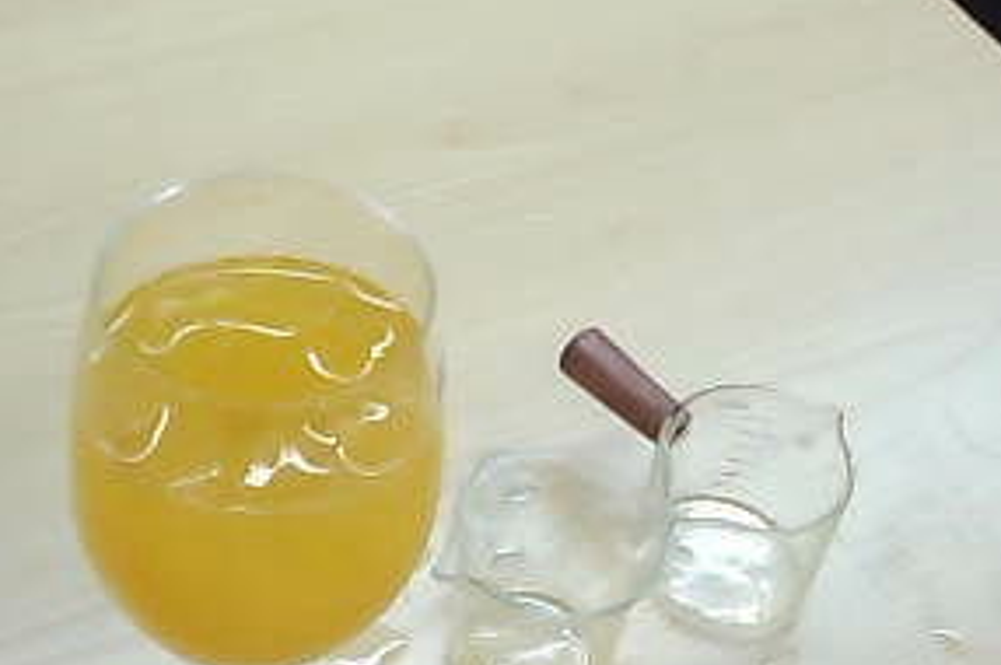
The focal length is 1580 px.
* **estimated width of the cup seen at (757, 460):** 5.9 cm.
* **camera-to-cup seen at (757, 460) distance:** 55.3 cm.
